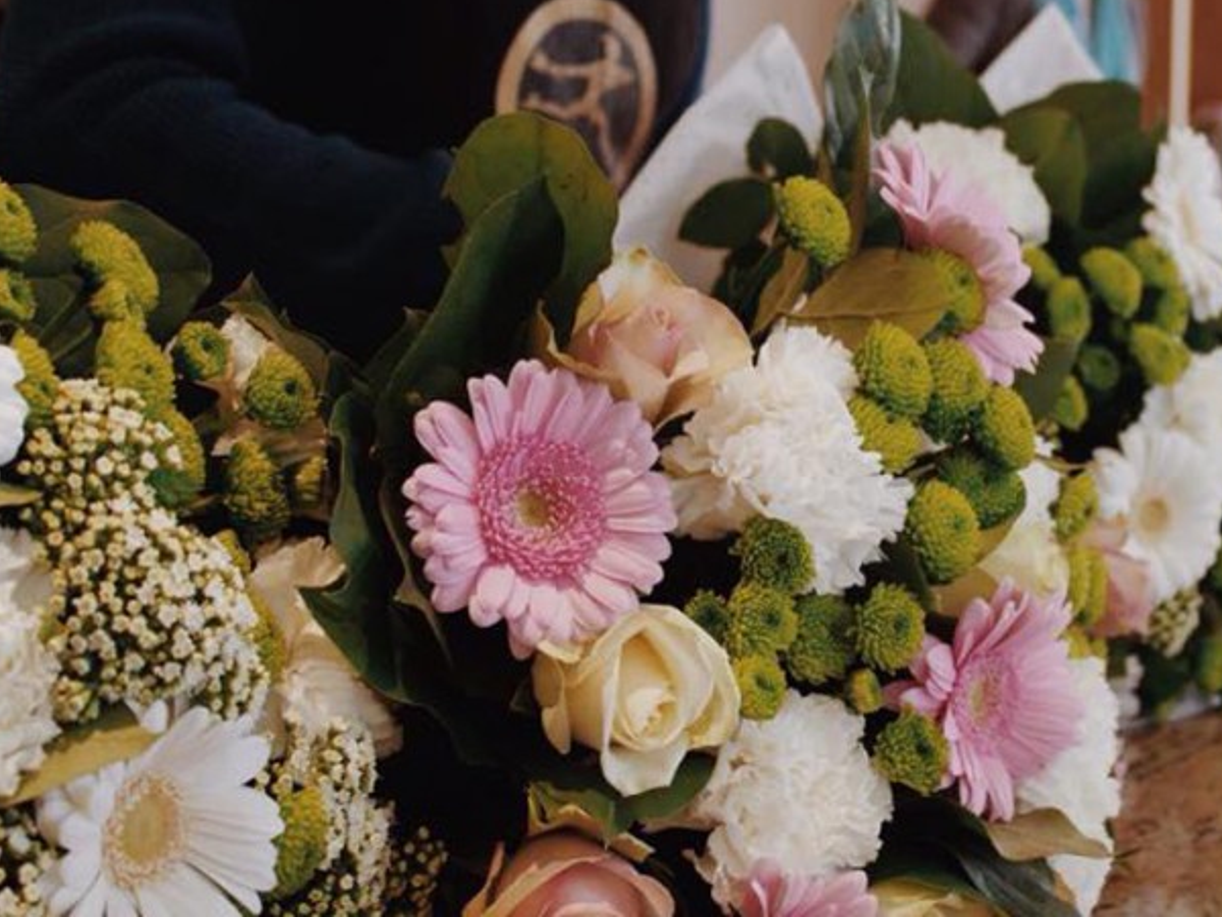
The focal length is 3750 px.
the white carnation at column 789, row 459 - width - 70 mm
object width the pink gerbera daisy at column 538, row 506 - 86 mm
depth at the white carnation at column 789, row 459 - 1173 mm
